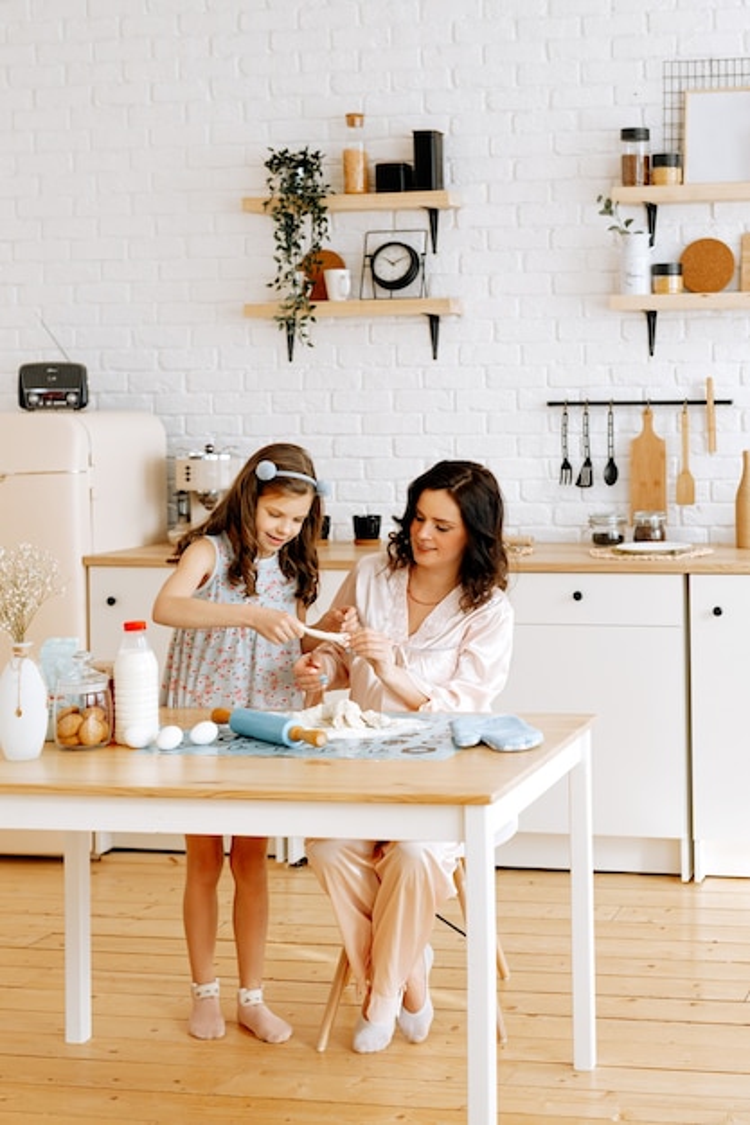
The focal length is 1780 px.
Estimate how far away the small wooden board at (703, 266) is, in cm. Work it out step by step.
Edge pixels: (707, 238), (707, 294)
Physical size ≈ 17.1 cm
Size in pixels = 294 - 238 = 56 px
Depth = focal length × physical size / size in pixels = 1780 × 17.1 / 56 = 543.5 cm
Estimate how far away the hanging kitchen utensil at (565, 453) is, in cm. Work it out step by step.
Edge pixels: (566, 406), (566, 485)
Physical size ≈ 25.4 cm
Size in pixels = 485 - 406 = 79 px
Depth = focal length × physical size / size in pixels = 1780 × 25.4 / 79 = 572.3 cm
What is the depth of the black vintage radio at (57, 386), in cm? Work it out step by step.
Edge pixels: (17, 386), (88, 386)
Physical size ≈ 22.8 cm
Size in pixels = 88 - 17 = 71 px
Depth = focal length × physical size / size in pixels = 1780 × 22.8 / 71 = 571.6 cm
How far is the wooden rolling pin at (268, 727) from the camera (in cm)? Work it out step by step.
Edge pixels: (210, 719), (327, 736)
Physical size ≈ 21.4 cm
Size in pixels = √((327 - 210)² + (736 - 719)²) = 118 px
Depth = focal length × physical size / size in pixels = 1780 × 21.4 / 118 = 322.8 cm
